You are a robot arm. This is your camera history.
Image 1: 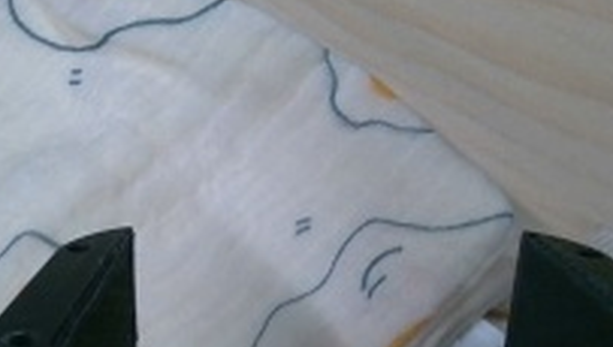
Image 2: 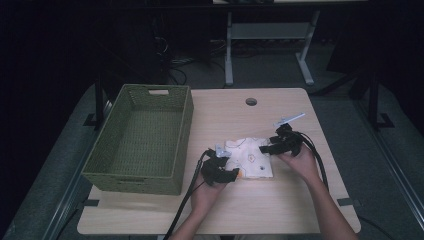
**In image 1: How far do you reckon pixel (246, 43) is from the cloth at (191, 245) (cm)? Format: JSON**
{"answer_cm": 4.5}

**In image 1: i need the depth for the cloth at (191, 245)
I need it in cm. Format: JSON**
{"answer_cm": 13.8}

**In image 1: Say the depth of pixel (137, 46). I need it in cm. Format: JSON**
{"answer_cm": 15.1}

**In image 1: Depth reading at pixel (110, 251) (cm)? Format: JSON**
{"answer_cm": 8.5}

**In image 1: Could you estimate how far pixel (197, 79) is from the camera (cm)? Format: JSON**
{"answer_cm": 14.6}

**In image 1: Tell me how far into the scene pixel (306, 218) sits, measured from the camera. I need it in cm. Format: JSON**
{"answer_cm": 13.5}

